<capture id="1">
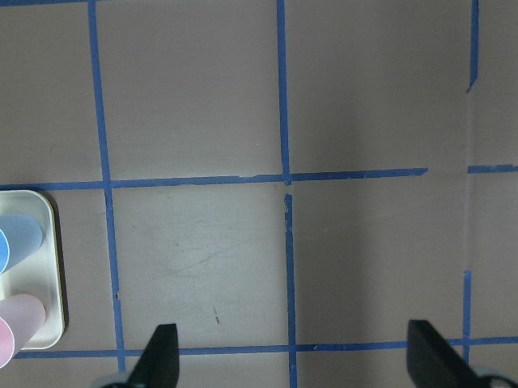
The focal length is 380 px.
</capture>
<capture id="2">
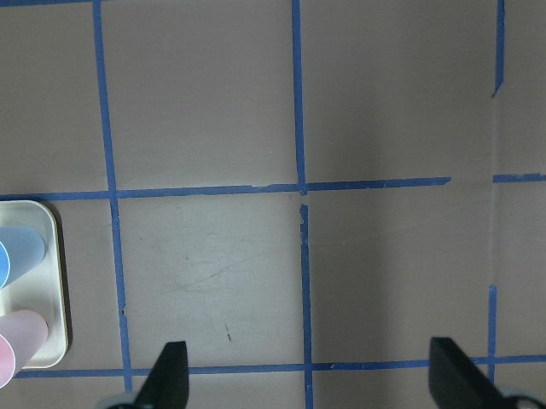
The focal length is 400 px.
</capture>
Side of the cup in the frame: left.
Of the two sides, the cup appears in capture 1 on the left.
